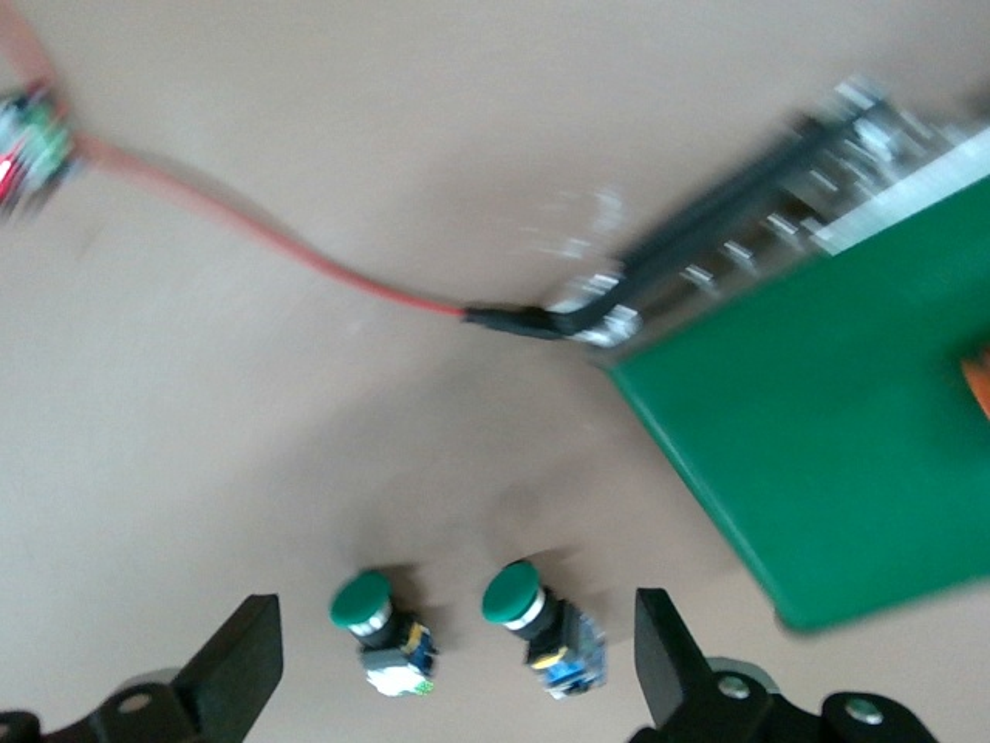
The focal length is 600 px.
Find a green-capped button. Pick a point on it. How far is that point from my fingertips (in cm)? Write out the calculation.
Where the fingertips would meet: pixel (462, 605), depth ≈ 16.4 cm
Green-capped button: pixel (511, 595), depth ≈ 33.0 cm
Ahead = object depth - fingertip depth = 33.0 - 16.4 = 16.6 cm
Right of the fingertips ≈ 1.7 cm
Down from the fingertips ≈ 5.7 cm
Total distance = √(ahead² + right² + down²) = √(16.6² + 1.7² + 5.7²) = 17.6 cm
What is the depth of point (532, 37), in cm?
22.7
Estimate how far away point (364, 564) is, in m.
0.37
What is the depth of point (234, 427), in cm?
33.6
